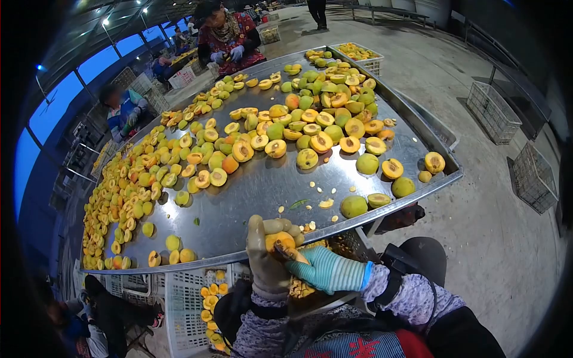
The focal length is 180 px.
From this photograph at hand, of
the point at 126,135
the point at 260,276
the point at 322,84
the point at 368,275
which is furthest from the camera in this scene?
the point at 126,135

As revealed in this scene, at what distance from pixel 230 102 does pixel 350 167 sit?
77.5cm

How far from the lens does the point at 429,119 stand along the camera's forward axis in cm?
73.3

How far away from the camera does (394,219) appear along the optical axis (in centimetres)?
61.1

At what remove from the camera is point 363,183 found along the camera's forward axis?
46.5 centimetres

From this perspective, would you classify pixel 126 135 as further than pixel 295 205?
Yes

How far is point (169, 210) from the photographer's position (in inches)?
22.25

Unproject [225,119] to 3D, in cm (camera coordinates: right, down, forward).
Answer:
(-32.5, -30.5, 77.5)

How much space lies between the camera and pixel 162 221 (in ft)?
1.80

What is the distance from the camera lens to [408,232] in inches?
28.67

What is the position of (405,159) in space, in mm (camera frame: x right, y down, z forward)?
(330, -75, 474)

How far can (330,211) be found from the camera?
17.52 inches

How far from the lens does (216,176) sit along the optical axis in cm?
54.6

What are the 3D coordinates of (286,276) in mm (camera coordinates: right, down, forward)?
(-15, 158, 290)

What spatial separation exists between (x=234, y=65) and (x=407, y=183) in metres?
1.37

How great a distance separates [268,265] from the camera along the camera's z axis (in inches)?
10.49

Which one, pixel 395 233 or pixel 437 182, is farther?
pixel 395 233

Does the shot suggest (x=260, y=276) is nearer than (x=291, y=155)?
Yes

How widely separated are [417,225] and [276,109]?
2.657 feet

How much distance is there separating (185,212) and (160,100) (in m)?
2.55

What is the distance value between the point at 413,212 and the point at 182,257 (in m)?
0.79

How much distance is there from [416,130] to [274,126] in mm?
492

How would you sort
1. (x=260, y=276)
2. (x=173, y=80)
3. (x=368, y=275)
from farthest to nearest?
1. (x=173, y=80)
2. (x=260, y=276)
3. (x=368, y=275)
